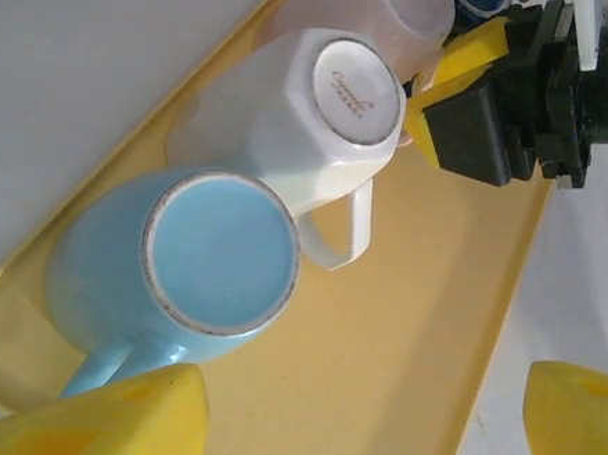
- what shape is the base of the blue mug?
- round
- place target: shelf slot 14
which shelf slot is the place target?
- the place target is shelf slot 14.
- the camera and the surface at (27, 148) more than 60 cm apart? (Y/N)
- N
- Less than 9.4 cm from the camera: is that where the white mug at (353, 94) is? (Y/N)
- N
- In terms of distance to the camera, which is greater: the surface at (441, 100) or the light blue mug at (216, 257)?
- the surface at (441, 100)
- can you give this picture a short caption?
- mugs lying on a yellow tray
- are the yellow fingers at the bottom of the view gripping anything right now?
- no, they look empty
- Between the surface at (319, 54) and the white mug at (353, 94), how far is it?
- about 2.2 cm
